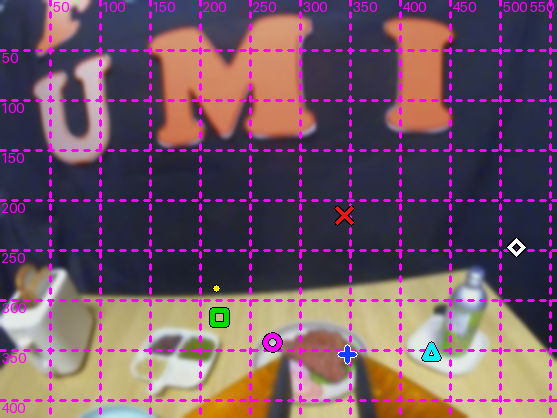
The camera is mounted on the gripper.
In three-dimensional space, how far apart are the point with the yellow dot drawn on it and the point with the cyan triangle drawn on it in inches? 22.0 inches
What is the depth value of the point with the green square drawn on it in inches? 27.0 inches
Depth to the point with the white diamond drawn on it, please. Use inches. 26.9 inches
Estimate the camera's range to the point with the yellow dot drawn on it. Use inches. 32.7 inches
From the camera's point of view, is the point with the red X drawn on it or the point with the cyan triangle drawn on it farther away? the point with the red X drawn on it
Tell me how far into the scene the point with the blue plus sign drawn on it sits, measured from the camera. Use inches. 19.4 inches
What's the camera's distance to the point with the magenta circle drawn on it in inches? 22.3 inches
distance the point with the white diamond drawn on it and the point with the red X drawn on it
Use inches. 18.9 inches
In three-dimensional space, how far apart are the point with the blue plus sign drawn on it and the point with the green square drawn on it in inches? 12.4 inches
